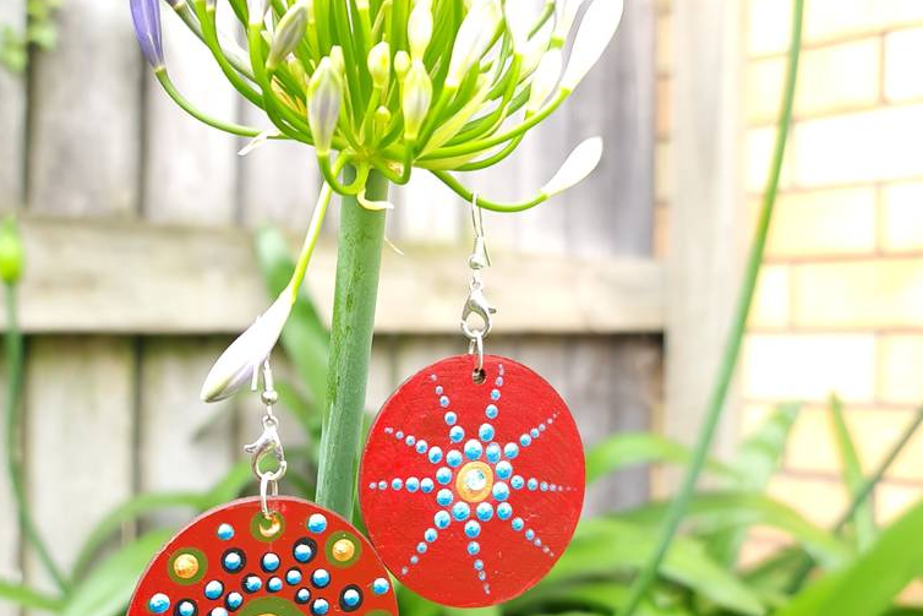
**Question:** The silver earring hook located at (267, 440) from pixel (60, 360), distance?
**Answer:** 397 millimeters

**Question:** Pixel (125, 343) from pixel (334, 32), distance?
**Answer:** 424 millimeters

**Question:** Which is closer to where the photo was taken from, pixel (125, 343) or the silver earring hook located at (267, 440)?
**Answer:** The silver earring hook located at (267, 440)

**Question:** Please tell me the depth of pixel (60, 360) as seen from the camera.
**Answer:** 667 millimeters

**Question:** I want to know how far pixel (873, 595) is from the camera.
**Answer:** 526 millimeters

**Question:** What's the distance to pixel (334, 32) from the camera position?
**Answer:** 291 millimeters

